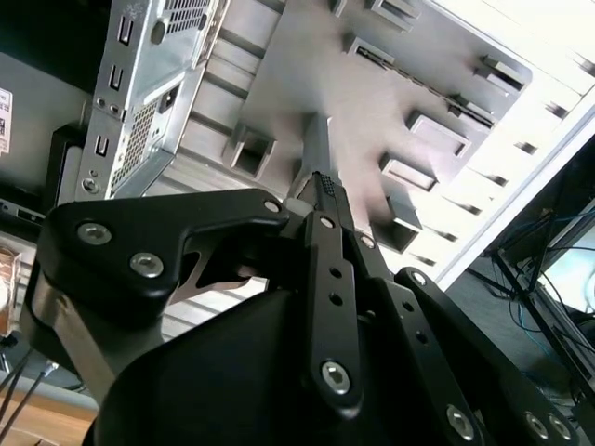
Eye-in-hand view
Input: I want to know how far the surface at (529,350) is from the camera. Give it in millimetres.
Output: Around 1664 mm.
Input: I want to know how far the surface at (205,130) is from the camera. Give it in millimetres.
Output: Around 359 mm.
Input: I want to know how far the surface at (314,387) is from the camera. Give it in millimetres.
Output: Around 62 mm.
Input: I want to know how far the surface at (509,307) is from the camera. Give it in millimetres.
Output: Around 1520 mm.
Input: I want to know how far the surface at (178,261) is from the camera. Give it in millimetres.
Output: Around 80 mm.
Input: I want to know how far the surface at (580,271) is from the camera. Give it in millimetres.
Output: Around 1278 mm.
